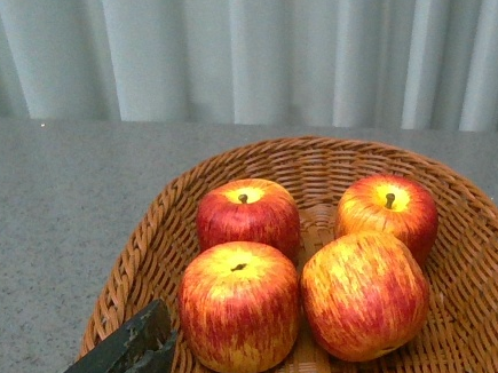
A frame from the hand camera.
How far do the fingertips need to slide left or right to match up with the redder apple near [239, 288]?
A) 1.8 inches to the right
B) 1.8 inches to the left
=> B)
Project the fingertip-to-redder apple near [239, 288] vector onto the approach axis: how long is it?
A) 1.0 inches
B) 7.8 inches
C) 4.0 inches
D) 2.0 inches
=> C)
